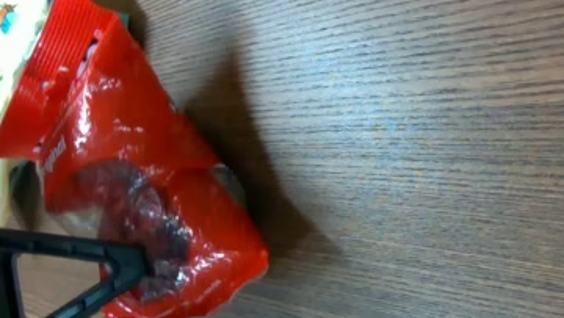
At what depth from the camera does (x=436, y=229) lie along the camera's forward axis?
6.91 inches

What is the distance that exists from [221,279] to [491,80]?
13.3 centimetres

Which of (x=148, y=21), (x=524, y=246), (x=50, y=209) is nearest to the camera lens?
(x=524, y=246)

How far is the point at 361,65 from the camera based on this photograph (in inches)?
7.61

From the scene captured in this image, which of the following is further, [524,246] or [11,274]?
[11,274]

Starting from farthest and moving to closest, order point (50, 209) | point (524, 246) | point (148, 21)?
point (148, 21) > point (50, 209) > point (524, 246)

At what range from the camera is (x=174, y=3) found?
0.884 ft

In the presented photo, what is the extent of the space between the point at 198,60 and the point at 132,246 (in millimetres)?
96

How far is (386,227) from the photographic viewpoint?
19.0 centimetres

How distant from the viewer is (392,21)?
0.601ft

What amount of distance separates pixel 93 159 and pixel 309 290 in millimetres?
110

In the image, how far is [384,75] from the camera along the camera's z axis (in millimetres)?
186

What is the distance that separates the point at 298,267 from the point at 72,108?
120 mm

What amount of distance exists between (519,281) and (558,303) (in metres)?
0.01

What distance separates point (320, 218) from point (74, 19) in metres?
0.15

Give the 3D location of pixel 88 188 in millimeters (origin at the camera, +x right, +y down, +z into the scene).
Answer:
(-86, 13, 236)

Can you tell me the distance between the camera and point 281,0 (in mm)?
219

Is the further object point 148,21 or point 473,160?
point 148,21

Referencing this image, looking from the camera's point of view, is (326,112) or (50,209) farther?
(50,209)

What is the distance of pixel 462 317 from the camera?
0.17 meters

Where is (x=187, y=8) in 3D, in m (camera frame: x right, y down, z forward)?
(-0.047, -0.075, 0.263)

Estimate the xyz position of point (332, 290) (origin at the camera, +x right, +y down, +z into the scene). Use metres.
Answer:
(0.022, 0.055, 0.209)

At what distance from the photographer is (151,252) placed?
0.750ft
